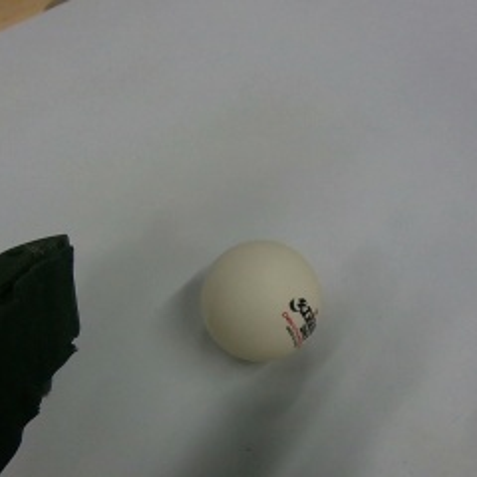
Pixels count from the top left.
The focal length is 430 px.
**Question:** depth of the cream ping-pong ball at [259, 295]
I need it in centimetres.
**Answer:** 12.9 cm

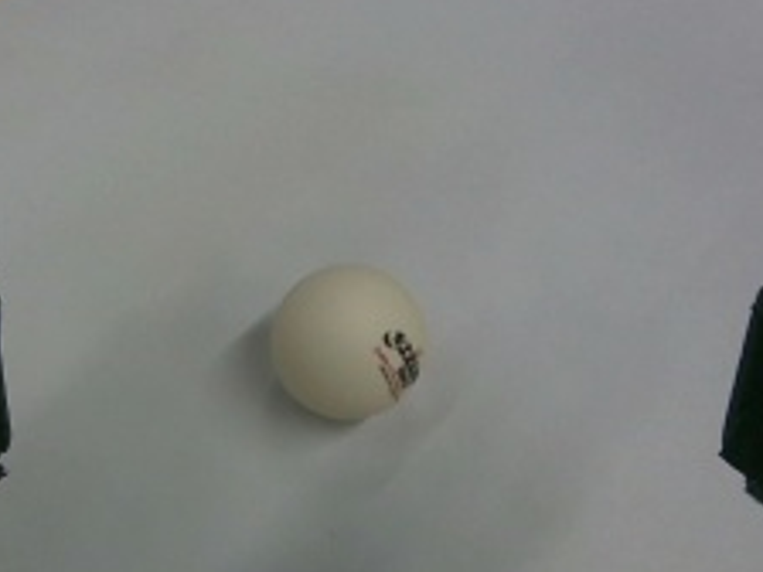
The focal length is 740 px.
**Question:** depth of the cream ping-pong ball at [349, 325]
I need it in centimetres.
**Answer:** 17.7 cm

